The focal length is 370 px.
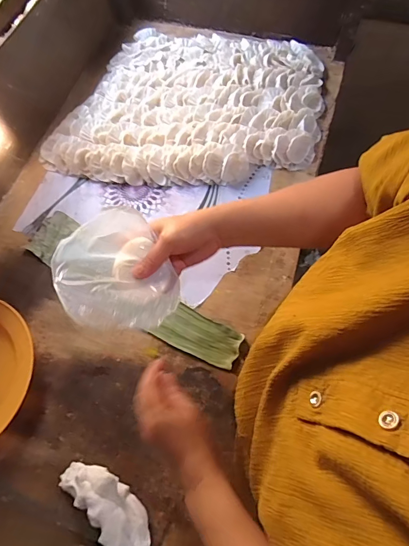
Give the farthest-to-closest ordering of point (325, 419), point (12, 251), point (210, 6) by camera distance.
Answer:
point (210, 6) → point (12, 251) → point (325, 419)

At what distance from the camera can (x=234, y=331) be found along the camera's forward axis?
0.56m

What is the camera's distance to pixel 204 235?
420mm

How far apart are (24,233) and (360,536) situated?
62.5 cm

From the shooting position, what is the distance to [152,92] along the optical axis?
692mm

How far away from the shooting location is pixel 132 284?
40.8 centimetres

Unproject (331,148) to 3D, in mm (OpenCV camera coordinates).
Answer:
(349, -346, 973)

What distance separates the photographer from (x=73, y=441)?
21.55 inches

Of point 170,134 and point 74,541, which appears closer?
point 74,541

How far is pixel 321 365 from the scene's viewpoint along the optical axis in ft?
0.95

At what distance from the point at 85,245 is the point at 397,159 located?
1.039ft

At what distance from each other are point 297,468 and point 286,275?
0.35 m

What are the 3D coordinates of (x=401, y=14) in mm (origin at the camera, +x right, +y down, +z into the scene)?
(391, -511, 660)

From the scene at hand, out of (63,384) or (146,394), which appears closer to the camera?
(146,394)

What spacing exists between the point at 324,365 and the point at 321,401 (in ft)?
0.08

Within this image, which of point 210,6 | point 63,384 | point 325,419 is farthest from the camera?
point 210,6

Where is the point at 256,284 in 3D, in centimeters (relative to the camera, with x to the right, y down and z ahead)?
(8.3, 1.4, 59.5)

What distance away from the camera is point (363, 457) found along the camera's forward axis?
0.22 m

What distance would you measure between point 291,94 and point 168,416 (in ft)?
1.92

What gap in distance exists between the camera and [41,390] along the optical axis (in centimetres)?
57.0

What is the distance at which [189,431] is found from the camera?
1.367 feet

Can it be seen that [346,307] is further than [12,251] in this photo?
No

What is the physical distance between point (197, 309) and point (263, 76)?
1.556 ft
